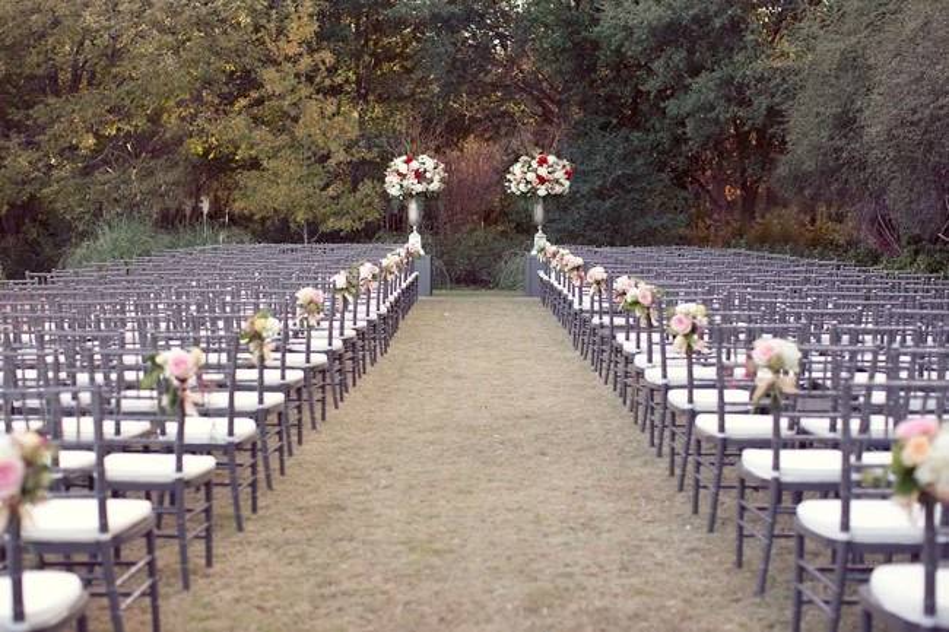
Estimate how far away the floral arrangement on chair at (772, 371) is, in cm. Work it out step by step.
Edge pixels: (773, 336), (773, 400)
Actual size ~ 28.1 cm
Apparent size = 400 - 336 = 64 px
Focal length ~ 1160 px
Depth = focal length * actual size / apparent size = 1160 * 28.1 / 64 = 509.3 cm
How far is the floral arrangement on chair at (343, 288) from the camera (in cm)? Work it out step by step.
Edge pixels: (346, 269), (346, 304)
Actual size ~ 31.1 cm
Apparent size = 304 - 269 = 35 px
Depth = focal length * actual size / apparent size = 1160 * 31.1 / 35 = 1030.7 cm
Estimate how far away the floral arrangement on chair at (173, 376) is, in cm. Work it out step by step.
Edge pixels: (173, 347), (173, 412)
Actual size ~ 28.4 cm
Apparent size = 412 - 347 = 65 px
Depth = focal length * actual size / apparent size = 1160 * 28.4 / 65 = 506.8 cm
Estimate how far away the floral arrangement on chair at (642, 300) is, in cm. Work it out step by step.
Edge pixels: (645, 281), (645, 325)
Actual size ~ 30.8 cm
Apparent size = 325 - 281 = 44 px
Depth = focal length * actual size / apparent size = 1160 * 30.8 / 44 = 812.0 cm
